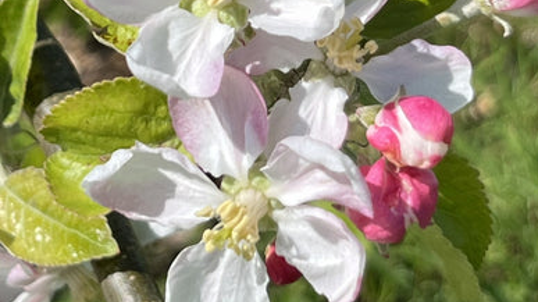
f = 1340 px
1. would the pink petal @ [224, 125] be more than 1.1 inches across
Return a boolean.
false
